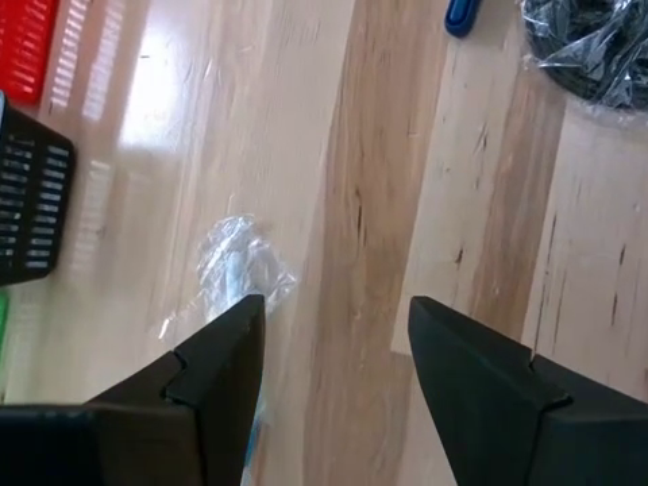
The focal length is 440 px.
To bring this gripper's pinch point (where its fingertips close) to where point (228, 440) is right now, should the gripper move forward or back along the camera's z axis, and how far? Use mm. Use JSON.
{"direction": "back", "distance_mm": 36}

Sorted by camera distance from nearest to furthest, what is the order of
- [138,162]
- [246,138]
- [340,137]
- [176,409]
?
[176,409]
[340,137]
[246,138]
[138,162]

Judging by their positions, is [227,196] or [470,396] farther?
[227,196]

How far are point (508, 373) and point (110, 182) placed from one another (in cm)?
24.4

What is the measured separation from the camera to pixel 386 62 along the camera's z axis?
18.4 cm

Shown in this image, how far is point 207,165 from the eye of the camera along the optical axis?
0.220 m

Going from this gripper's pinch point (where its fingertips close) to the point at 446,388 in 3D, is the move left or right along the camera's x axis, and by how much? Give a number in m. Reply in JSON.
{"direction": "right", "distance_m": 0.020}

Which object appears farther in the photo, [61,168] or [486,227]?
[61,168]

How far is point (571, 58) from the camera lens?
148mm

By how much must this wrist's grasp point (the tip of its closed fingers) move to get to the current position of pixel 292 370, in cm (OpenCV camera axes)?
(-1.7, 3.6, 8.0)

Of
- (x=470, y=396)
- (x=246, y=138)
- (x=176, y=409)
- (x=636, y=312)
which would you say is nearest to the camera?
(x=176, y=409)

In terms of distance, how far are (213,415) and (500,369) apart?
0.045 metres

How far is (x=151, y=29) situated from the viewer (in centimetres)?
24.6

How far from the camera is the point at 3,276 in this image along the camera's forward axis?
22.8 cm

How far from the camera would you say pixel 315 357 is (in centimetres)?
18.6

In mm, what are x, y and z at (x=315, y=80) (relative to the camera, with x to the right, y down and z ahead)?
(-4, -73, 198)

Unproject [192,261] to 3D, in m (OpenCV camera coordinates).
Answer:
(-0.067, 0.009, 0.219)

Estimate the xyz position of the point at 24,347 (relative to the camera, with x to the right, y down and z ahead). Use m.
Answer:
(-0.196, 0.068, 0.272)

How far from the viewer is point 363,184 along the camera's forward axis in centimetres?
18.3

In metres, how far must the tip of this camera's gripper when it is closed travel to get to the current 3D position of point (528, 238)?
0.085

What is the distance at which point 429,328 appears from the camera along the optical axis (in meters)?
0.092

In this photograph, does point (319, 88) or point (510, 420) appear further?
point (319, 88)

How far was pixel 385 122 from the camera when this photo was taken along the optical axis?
18.2cm

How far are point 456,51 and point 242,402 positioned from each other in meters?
0.153

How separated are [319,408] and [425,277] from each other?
0.232 feet

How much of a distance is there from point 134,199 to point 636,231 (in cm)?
22.9

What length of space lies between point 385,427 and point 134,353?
5.54 inches
